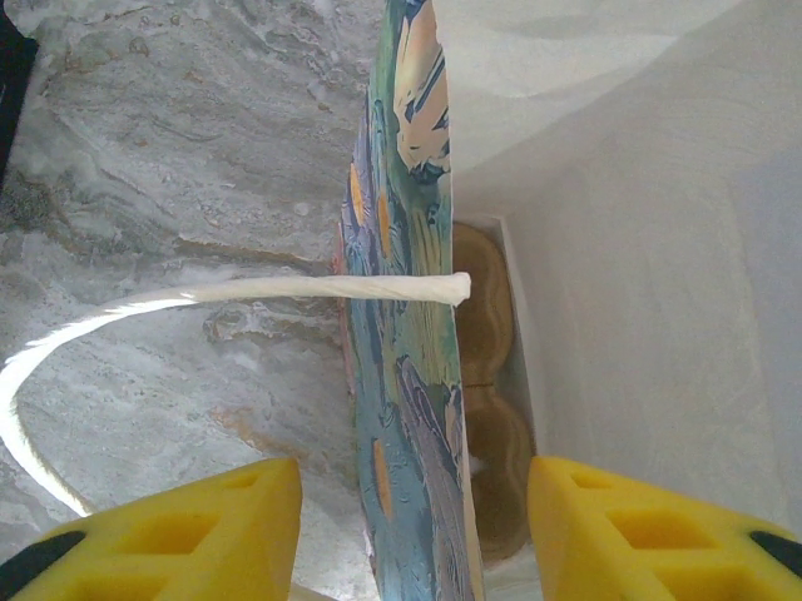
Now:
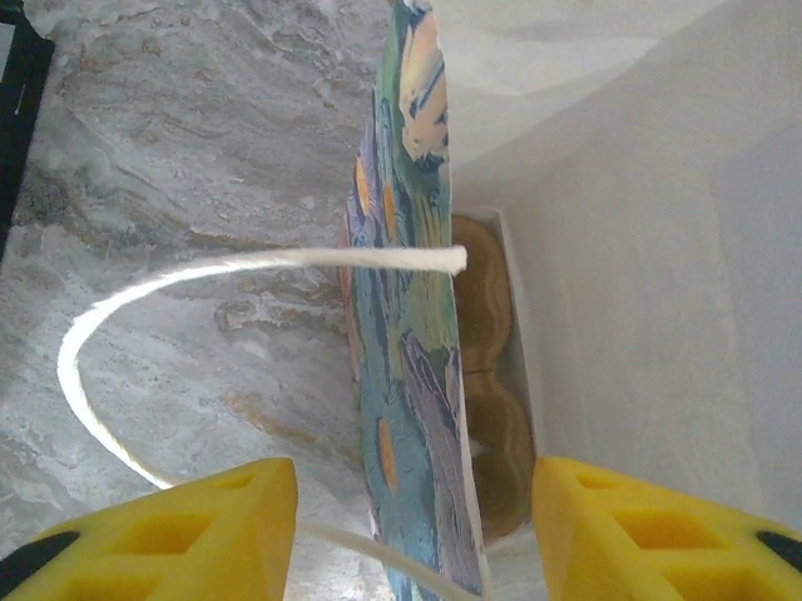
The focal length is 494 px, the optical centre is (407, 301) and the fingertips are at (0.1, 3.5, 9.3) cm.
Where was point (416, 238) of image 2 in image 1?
[413, 256]
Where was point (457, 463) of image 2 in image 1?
[457, 509]
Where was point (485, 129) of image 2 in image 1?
[487, 133]
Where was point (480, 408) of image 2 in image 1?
[481, 424]
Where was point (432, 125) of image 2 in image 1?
[431, 131]
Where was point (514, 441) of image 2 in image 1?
[515, 458]
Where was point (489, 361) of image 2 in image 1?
[490, 375]
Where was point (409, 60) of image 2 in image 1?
[404, 57]
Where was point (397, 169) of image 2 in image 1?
[392, 179]
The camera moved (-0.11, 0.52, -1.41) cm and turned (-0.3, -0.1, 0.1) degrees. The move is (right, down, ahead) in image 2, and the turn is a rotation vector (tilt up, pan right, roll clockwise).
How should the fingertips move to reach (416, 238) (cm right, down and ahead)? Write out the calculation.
Same point in image 1: (413, 256)
Lens distortion: small
Corrected for the turn = (413, 256) rotated by (0.3, 0.1, -0.1) degrees = (414, 253)
Parallax in y = 253 - 238 = 15 px
Pixels from centre = 253 - 301 = -48 px
Depth = (focal length * move down - pixels from centre * move ahead) / parallax = (494 * 0.52 - (-48) * (-1.41)) / 15 = (256.88 - 67.68) / 15 = 189.2 / 15 = 12.6 cm
Right of the camera = (x - centre x) * depth / focal length = (416 - 407) * 12.6 / 494 = 0.2 cm
Down from the camera = (y - centre y) * depth / focal length = (238 - 301) * 12.6 / 494 = -1.6 cm
From the fingertips = (right, down, depth) - fingertips = (0.2, -1.6, 12.6) - (0.1, 3.5, 9.3) = (0.1, -5.1, 3.3) cm
Would closing now pinch that exact spot? no
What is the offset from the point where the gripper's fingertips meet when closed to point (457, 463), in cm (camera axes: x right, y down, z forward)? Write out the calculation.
Same point in image 1: (457, 509)
Lens distortion: small
Corrected for the turn = (457, 509) rotated by (0.3, 0.1, -0.1) degrees = (458, 506)
Parallax in y = 506 - 463 = 43 px
Pixels from centre = 506 - 301 = 205 px
Depth = (focal length * move down - pixels from centre * move ahead) / parallax = (494 * 0.52 - 205 * (-1.41)) / 43 = (256.88 - (-289.05)) / 43 = 545.93 / 43 = 12.7 cm
Right of the camera = (x - centre x) * depth / focal length = (457 - 407) * 12.7 / 494 = 1.3 cm
Down from the camera = (y - centre y) * depth / focal length = (463 - 301) * 12.7 / 494 = 4.2 cm
From the fingertips = (right, down, depth) - fingertips = (1.3, 4.2, 12.7) - (0.1, 3.5, 9.3) = (1.2, 0.7, 3.4) cm
Would closing now pinch that exact spot? no
